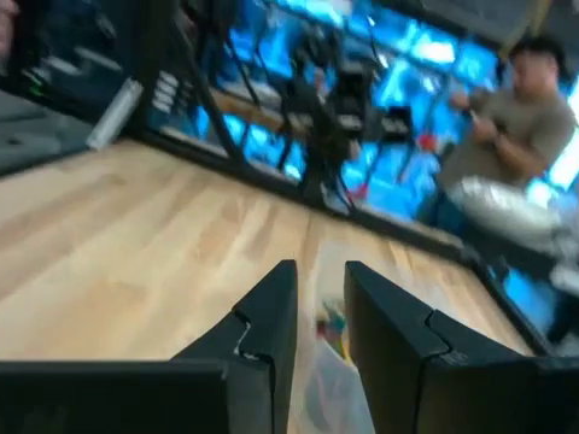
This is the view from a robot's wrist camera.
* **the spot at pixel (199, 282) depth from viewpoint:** 16.4 in
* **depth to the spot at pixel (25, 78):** 29.7 in
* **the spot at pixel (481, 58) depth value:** 148.7 in
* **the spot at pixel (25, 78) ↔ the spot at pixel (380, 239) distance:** 29.7 in
